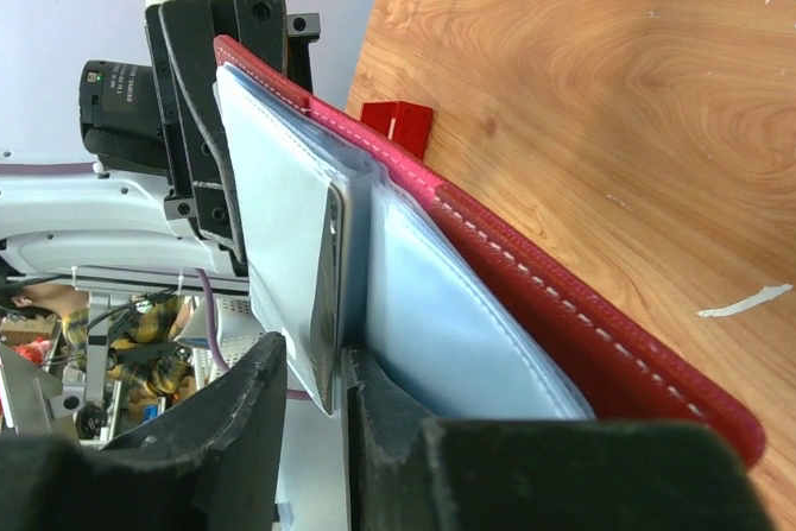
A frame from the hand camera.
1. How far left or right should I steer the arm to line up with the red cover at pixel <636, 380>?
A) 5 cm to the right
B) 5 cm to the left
A)
